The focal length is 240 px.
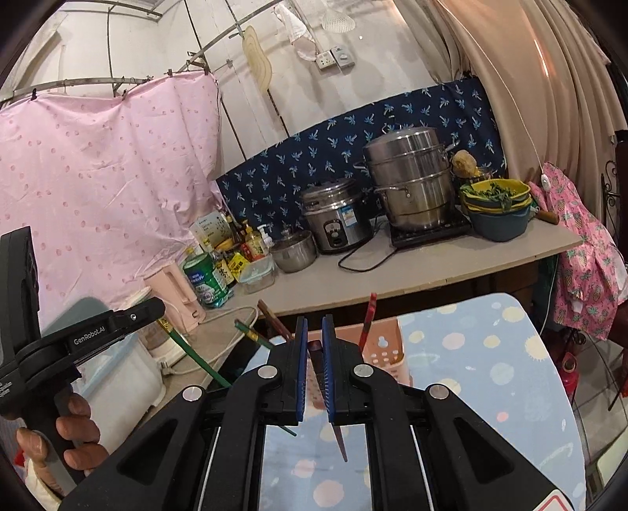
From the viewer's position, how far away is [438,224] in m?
0.716

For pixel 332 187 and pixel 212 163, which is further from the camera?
pixel 212 163

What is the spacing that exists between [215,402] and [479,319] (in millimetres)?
524

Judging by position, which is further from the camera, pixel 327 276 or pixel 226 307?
pixel 226 307

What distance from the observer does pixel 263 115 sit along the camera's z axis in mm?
1105

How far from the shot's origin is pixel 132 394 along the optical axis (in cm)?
37.1

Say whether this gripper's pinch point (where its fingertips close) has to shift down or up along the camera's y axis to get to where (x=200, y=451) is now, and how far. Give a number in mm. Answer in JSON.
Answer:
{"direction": "down", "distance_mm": 16}

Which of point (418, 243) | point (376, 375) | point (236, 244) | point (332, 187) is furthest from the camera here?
point (236, 244)

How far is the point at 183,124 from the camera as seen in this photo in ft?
3.065

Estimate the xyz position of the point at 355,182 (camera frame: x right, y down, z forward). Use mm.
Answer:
(159, -322, 915)

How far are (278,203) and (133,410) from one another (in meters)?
1.115

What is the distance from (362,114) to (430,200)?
531mm

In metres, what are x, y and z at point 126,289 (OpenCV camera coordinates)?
(-0.670, 0.088, 0.667)

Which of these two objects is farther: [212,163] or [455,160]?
[212,163]

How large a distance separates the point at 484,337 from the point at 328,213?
2.170 ft

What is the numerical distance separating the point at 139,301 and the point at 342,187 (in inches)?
30.79

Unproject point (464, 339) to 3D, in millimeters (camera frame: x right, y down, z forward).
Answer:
(294, 147, 398)

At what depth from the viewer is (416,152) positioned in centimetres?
61.6

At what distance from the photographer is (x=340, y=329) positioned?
1.230ft

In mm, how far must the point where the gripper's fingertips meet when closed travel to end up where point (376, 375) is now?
59

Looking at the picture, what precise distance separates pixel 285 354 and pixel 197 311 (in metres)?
0.821

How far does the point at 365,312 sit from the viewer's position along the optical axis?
0.669 metres

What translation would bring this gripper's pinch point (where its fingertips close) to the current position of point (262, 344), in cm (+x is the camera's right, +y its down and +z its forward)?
(-7.9, 8.1, 21.0)

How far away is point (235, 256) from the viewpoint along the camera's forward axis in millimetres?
1076

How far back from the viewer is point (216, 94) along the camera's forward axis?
41.64 inches

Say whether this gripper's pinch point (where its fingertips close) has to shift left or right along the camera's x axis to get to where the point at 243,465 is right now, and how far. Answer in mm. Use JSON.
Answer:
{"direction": "left", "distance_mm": 18}

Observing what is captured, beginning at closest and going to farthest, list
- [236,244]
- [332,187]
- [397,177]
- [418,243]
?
[397,177]
[418,243]
[332,187]
[236,244]
